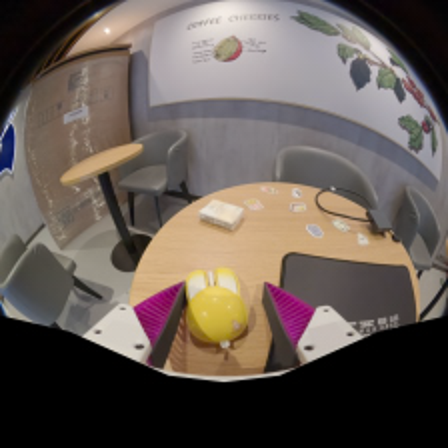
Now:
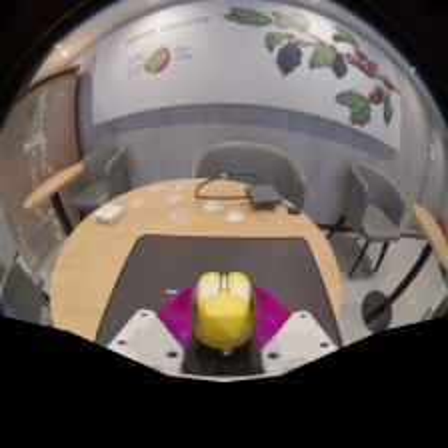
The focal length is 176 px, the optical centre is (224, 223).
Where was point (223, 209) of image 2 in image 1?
[350, 229]
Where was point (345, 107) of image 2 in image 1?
[405, 131]
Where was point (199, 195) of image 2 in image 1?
[323, 208]
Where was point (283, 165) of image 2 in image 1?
[355, 180]
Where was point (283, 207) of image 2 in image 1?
[388, 233]
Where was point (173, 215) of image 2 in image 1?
[308, 229]
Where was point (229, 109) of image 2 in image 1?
[304, 112]
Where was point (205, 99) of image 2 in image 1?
[281, 97]
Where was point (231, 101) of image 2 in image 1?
[307, 104]
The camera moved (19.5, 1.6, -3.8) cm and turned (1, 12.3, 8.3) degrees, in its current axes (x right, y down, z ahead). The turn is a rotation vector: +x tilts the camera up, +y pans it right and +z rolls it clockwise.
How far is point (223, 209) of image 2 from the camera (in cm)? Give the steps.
In image 1: (350, 229)
Lens distortion: too large to triangulate
Estimated depth ~ 38.0 cm
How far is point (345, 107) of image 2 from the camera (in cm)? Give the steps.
In image 1: (405, 131)
Lens distortion: too large to triangulate
Estimated depth ~ 83.3 cm
